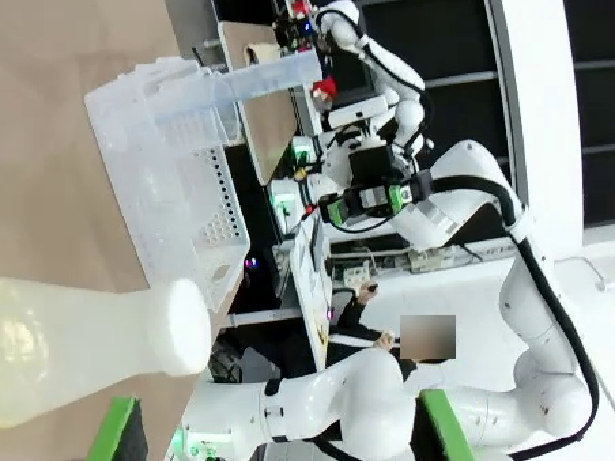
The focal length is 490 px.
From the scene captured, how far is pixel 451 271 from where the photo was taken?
4774mm

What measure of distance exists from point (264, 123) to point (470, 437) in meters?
1.463

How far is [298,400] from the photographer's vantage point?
2.612 feet

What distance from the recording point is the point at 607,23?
3.655 metres

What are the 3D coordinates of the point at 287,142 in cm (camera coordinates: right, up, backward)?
(-9.2, 42.3, -232.8)

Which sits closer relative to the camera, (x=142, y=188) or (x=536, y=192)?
(x=142, y=188)

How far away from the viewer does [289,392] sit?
2.657ft

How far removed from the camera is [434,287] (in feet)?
15.080

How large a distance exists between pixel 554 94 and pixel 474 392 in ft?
13.197

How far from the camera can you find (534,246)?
0.715 metres

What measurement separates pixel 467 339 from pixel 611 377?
1259 millimetres

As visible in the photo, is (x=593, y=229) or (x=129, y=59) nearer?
(x=129, y=59)

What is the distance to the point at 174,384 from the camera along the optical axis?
56.1cm

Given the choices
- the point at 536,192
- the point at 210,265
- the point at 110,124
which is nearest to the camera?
the point at 110,124

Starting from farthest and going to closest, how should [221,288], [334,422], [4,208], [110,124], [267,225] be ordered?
[267,225] > [334,422] > [221,288] > [110,124] > [4,208]

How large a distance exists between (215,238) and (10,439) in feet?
1.535

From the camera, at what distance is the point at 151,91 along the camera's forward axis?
0.505m

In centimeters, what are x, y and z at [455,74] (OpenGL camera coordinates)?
(133.9, 142.6, -419.4)

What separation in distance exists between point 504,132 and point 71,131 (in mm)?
4523

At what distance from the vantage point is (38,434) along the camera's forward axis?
0.316m

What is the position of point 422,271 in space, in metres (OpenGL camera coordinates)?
(1.161, -0.401, -4.869)

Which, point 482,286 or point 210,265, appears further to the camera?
point 482,286

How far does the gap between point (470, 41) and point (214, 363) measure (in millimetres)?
3449
